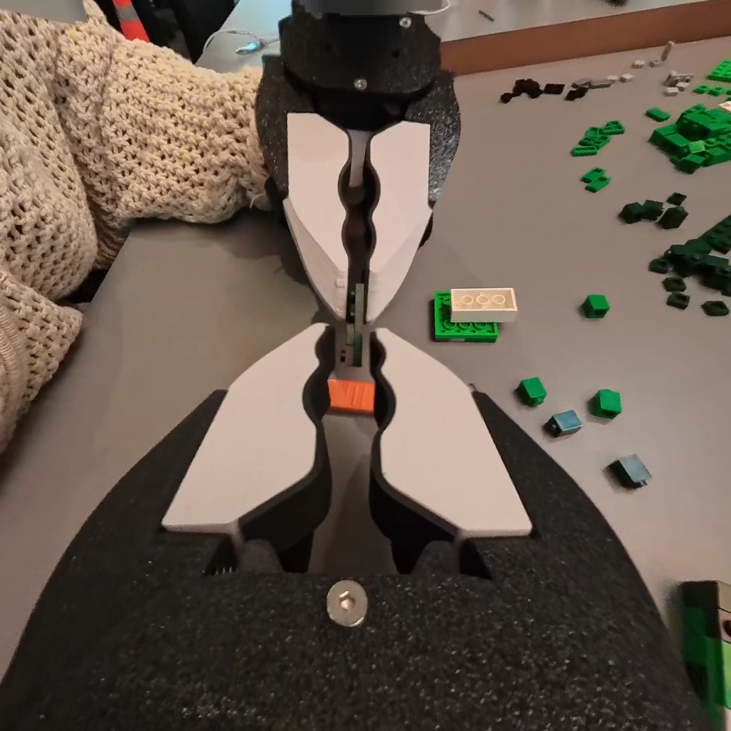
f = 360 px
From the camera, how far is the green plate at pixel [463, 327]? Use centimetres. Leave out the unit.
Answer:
19.3
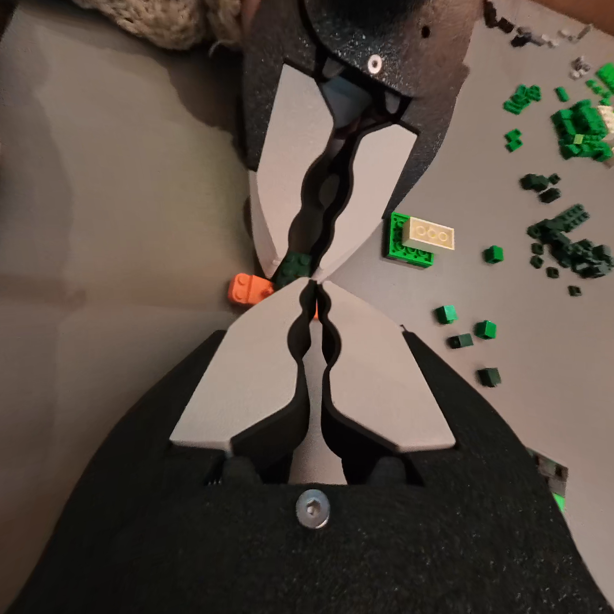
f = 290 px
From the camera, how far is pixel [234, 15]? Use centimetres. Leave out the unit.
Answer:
14.7
